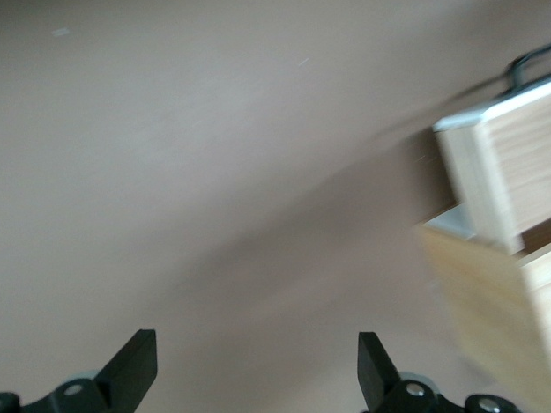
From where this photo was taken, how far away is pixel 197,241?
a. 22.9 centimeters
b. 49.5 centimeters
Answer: b
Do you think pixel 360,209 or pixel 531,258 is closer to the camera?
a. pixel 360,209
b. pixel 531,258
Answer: b
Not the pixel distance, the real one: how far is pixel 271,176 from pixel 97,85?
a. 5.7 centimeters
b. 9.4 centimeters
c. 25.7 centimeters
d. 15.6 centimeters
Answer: c
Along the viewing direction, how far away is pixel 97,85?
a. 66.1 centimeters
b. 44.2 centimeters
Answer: b
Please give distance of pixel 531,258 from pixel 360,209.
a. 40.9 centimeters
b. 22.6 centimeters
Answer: b
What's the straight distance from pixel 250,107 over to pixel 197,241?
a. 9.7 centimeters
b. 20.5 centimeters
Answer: b
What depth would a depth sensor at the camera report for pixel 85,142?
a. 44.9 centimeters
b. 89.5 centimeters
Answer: a
